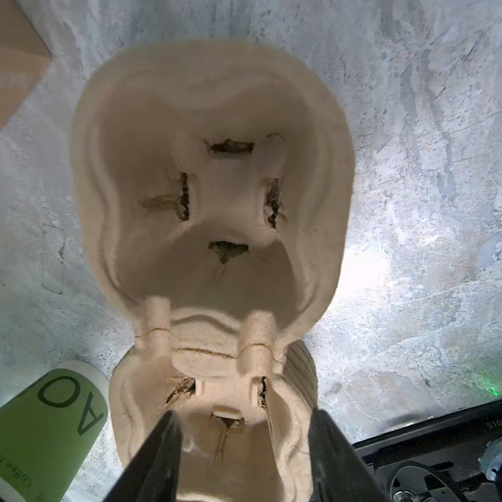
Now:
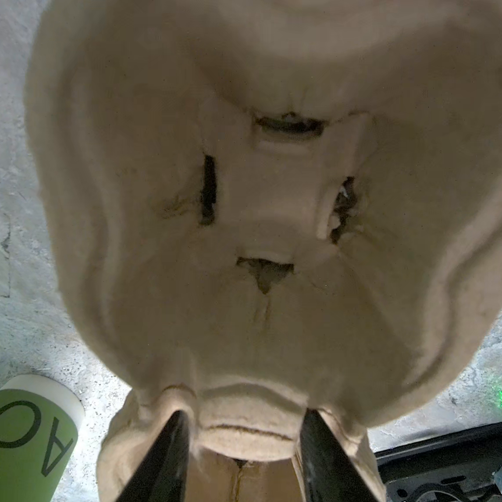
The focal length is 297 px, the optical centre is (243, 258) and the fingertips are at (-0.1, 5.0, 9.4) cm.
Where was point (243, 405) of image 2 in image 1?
[198, 329]
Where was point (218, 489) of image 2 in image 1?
[208, 442]
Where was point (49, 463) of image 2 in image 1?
[84, 426]
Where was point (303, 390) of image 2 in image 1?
[237, 319]
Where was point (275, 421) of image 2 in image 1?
[220, 342]
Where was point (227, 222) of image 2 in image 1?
[197, 216]
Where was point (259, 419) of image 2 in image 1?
[209, 341]
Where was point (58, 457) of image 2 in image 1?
[91, 423]
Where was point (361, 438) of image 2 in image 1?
[283, 357]
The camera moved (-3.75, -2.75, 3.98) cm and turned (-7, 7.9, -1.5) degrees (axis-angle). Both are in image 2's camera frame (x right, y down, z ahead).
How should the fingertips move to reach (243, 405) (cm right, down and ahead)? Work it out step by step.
In image 1: (198, 329)
Lens distortion: small
With the camera's turn undone = (198, 329) rotated by (7, -7.9, 1.5) degrees = (155, 291)
Disparity in y = 291 - 405 = -114 px
Pixels from centre = 291 - 258 = 33 px
Depth = (focal length * move down - pixels from centre * move ahead) / disparity = (297 * (-2.75) - 33 * 3.98) / (-114) = (-816.75 - 131.34) / (-114) = -948.09 / (-114) = 8.3 cm
Right of the camera ≈ 0.0 cm
Down from the camera ≈ 3.9 cm
From the fingertips = (right, down, depth) - fingertips = (0.0, 3.9, 8.3) - (-0.1, 5.0, 9.4) = (0.1, -1.1, -1.1) cm
Between the fingers? maybe
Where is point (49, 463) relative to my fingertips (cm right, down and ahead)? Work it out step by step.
In image 1: (84, 426)
Lens distortion: small
With the camera's turn undone = (84, 426) rotated by (7, -7.9, 1.5) degrees = (35, 388)
Disparity in y = 388 - 463 = -75 px
Pixels from centre = 388 - 258 = 130 px
Depth = (focal length * move down - pixels from centre * move ahead) / disparity = (297 * (-2.75) - 130 * 3.98) / (-75) = (-816.75 - 517.4) / (-75) = -1334.15 / (-75) = 17.8 cm
Right of the camera ≈ -11.8 cm
Down from the camera ≈ 11.6 cm
From the fingertips = (right, down, depth) - fingertips = (-11.8, 11.6, 17.8) - (-0.1, 5.0, 9.4) = (-11.7, 6.6, 8.4) cm
Between the fingers? no
